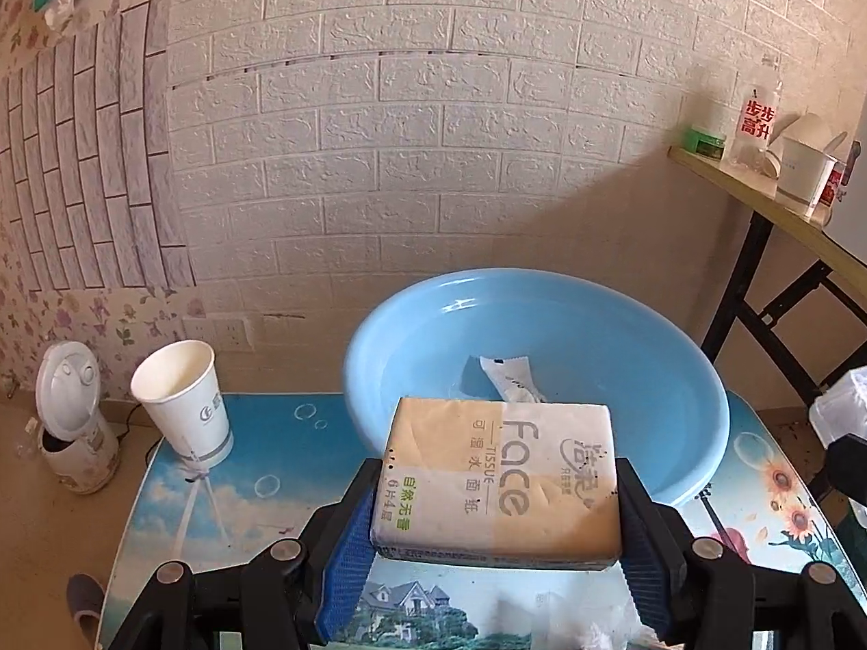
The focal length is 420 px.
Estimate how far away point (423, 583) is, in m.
0.232
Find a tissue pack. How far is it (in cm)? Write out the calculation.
Pixel: (480, 482)
Opposite edges: (380, 478), (616, 488)
Size in the image = sqrt((616 - 380)^2 + (488 - 478)^2) = 236 px
Real size ≈ 5.9 cm
Depth = focal length * real size / size in the image = 420 * 5.9 / 236 = 10.5 cm
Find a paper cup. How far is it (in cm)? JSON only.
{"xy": [206, 438], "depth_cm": 25.9}
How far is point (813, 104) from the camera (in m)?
0.549
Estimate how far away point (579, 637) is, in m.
0.186
